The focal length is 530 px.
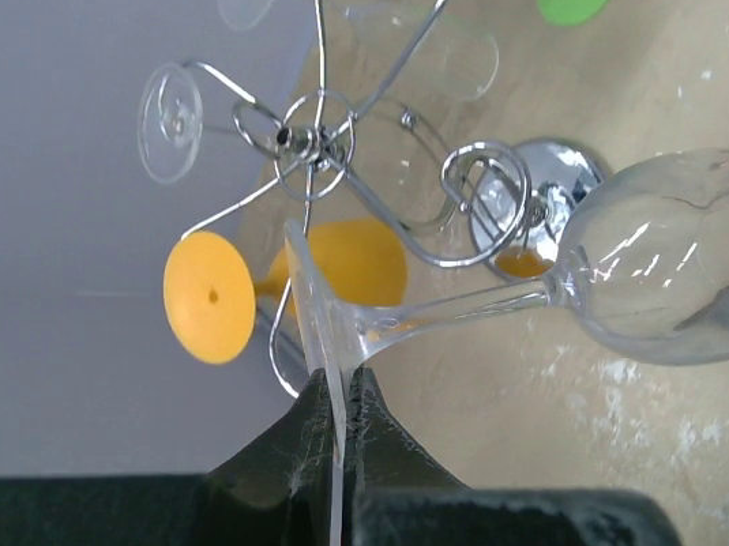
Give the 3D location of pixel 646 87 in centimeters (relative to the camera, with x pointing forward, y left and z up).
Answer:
(46.7, -25.0, 16.4)

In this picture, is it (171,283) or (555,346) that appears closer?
(171,283)

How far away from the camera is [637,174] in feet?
0.508

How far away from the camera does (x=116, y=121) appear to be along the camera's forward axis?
643 millimetres

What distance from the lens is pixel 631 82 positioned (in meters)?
0.474

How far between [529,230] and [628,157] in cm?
10.8

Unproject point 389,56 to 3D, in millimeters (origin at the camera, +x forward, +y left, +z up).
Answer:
(649, -30, 262)

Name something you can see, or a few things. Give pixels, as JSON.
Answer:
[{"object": "clear wine glass", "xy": [684, 278]}]

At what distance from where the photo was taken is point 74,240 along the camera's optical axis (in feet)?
2.240

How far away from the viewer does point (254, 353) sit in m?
0.779

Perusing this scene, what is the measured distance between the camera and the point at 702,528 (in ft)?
1.405

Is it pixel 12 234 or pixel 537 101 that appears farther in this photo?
pixel 12 234

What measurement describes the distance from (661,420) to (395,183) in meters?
0.374

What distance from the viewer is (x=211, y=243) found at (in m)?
0.292

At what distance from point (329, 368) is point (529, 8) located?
1.730ft

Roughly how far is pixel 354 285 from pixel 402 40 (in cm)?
39.1

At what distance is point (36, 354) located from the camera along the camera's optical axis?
0.588m

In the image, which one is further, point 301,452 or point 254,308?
point 254,308
